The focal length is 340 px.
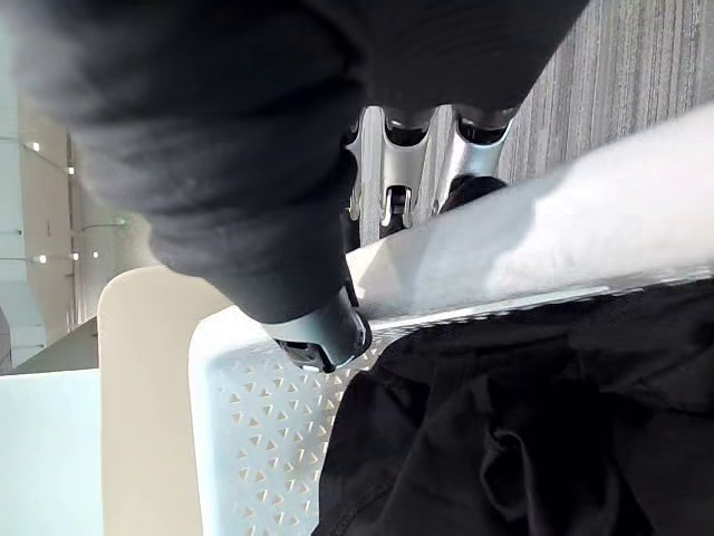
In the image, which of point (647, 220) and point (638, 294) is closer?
point (647, 220)

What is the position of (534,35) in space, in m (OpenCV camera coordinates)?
(0.033, -0.043, 0.059)

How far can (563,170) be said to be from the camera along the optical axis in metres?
0.075

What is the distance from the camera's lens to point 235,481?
0.583 ft

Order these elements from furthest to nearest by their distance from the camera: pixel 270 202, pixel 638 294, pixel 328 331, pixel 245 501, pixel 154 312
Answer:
pixel 154 312 → pixel 245 501 → pixel 638 294 → pixel 328 331 → pixel 270 202

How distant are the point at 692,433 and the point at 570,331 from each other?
0.043 meters

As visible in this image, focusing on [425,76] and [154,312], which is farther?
[154,312]

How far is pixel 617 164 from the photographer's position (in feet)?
0.211

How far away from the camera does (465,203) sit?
0.087 metres

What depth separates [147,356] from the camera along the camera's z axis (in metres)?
0.294

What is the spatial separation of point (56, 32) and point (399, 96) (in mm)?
57

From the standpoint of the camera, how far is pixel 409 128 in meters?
0.119

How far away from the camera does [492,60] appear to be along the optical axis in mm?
63

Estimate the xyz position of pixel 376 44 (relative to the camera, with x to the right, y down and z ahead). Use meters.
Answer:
(0.004, -0.036, 0.052)

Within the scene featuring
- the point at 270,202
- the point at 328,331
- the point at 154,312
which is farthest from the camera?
the point at 154,312

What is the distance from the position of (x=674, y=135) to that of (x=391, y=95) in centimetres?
5.3

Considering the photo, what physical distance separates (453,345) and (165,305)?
0.255 m

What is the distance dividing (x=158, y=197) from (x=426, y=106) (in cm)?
6.1

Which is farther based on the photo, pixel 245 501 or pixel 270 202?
pixel 245 501

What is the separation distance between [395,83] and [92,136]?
0.053 metres

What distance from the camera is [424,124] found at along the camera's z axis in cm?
11.8

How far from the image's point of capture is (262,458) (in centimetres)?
18.5

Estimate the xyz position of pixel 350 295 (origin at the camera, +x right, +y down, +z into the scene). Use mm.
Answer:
(1, 4, 88)
